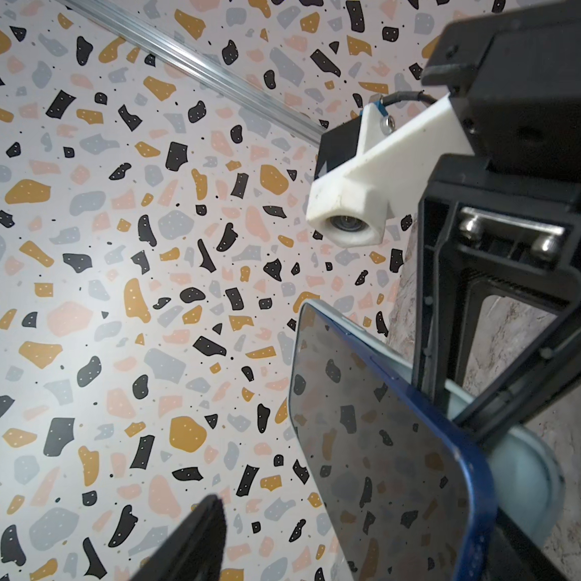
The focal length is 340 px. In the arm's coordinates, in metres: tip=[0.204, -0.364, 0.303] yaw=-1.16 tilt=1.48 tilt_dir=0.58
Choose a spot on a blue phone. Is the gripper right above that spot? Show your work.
Blue phone: pixel (400, 558)
Spot straight below the gripper: (395, 533)
Gap right in the image ≈ -0.003 m
Gap up in the image ≈ -0.004 m
Image right, in the arm's axes = (cos(yaw), sin(yaw)) = (cos(-1.16), sin(-1.16)) = (0.399, -0.917)
Image up, in the arm's axes = (-sin(yaw), cos(yaw)) = (0.917, 0.399)
Move = gap right × image right + gap up × image up = -0.003 × (0.399, -0.917) + (-0.004) × (0.917, 0.399) = (-0.005, 0.001) m
New position = tip + move = (0.204, -0.364) + (-0.005, 0.001) = (0.199, -0.363) m
Length of the move = √((-0.005)² + 0.001²) = 0.005 m
Lined up (within 0.02 m)? 0.005 < 0.02, so yes
